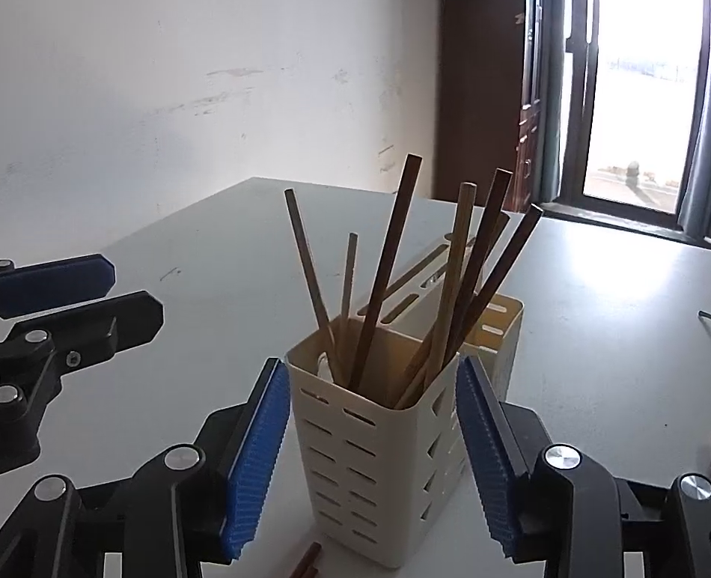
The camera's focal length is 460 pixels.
The image puts point (358, 415) at a depth of 8.4 inches.
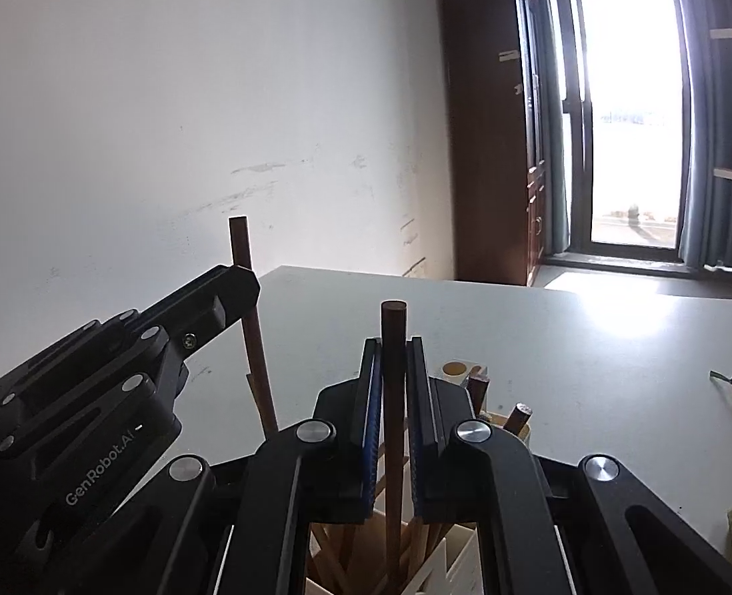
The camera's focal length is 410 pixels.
The image puts point (688, 61) at a depth of 69.6 inches.
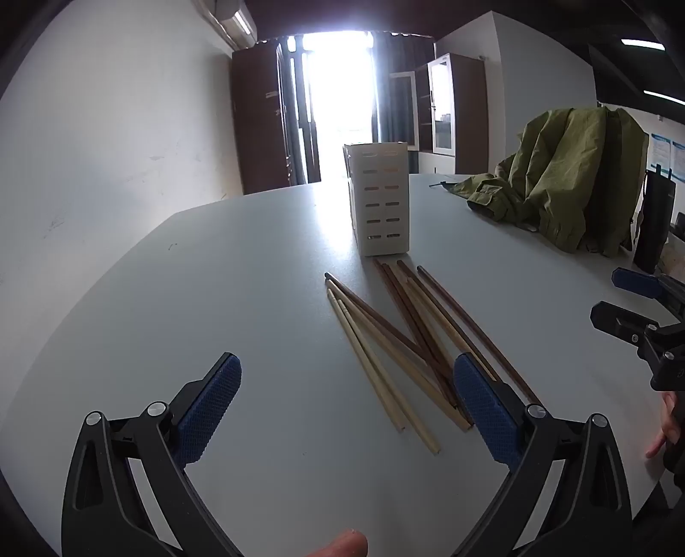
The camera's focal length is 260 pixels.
The image puts point (564, 311) at a depth of 9.4 inches.
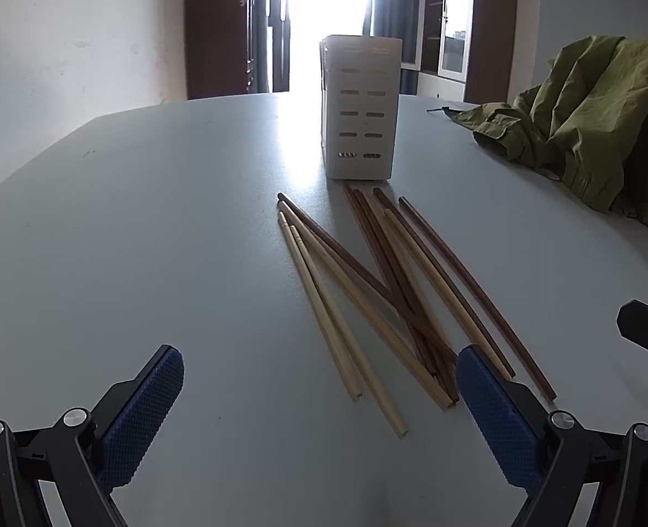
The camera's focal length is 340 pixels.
The image puts point (136, 157) at a depth of 18.2 inches.
